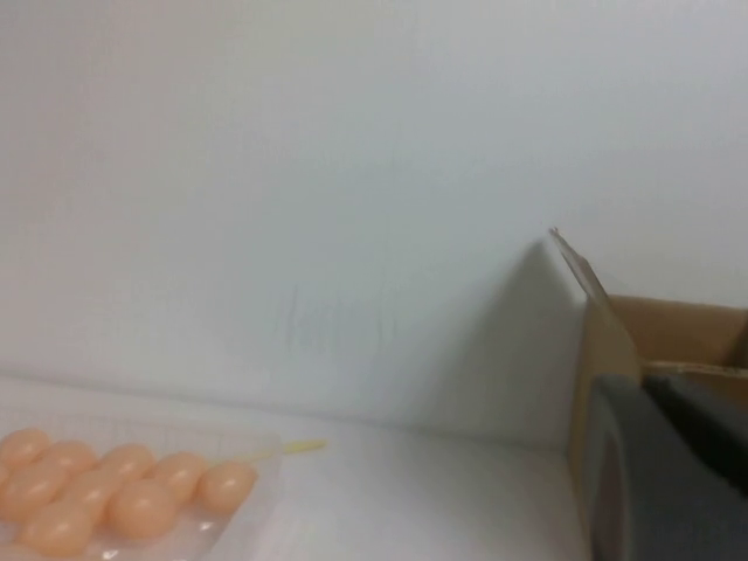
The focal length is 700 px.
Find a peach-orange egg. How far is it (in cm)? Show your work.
Pixel: (142, 511)
Edge pixels: (108, 509), (177, 509)
Apparent span = 177 − 108 = 69 px
Real span ≈ 4.5 cm
Depth = focal length × real span ÷ apparent span = 700 × 4.5 ÷ 69 = 45.7 cm
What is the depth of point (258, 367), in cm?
68.6
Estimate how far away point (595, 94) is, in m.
0.555
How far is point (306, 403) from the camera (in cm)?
69.1
